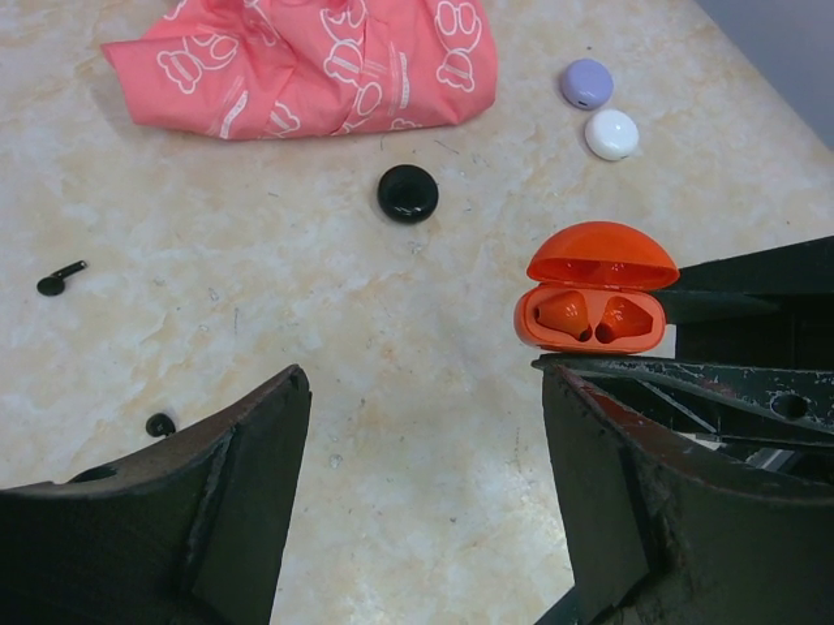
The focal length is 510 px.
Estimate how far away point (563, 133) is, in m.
0.467
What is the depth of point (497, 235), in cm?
42.1
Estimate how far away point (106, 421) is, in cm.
32.3
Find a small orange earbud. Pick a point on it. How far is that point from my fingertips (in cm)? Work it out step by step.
Where the fingertips would meet: pixel (426, 378), depth ≈ 14.9 cm
Small orange earbud: pixel (563, 313), depth ≈ 16.7 cm
Forward = object depth − fingertip depth = 16.7 − 14.9 = 1.8 cm
Right of the fingertips ≈ 4.5 cm
Down from the fingertips ≈ -1.9 cm
Distance = √(forward² + right² + down²) = √(1.8² + 4.5² + (-1.9)²) = 5.2 cm
